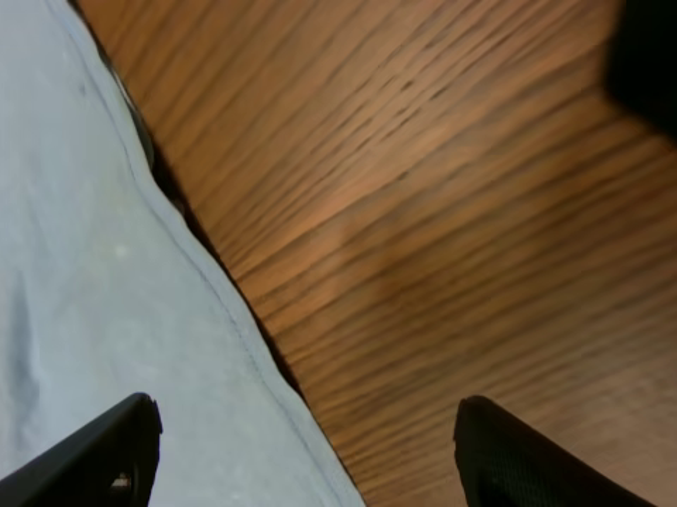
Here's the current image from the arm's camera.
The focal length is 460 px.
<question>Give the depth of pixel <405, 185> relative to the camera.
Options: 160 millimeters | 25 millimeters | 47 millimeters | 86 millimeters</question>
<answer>160 millimeters</answer>
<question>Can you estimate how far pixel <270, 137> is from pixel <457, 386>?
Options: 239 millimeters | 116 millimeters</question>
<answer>116 millimeters</answer>
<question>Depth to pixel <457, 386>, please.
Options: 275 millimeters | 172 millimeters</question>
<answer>172 millimeters</answer>
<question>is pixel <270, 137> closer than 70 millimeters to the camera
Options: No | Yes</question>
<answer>No</answer>
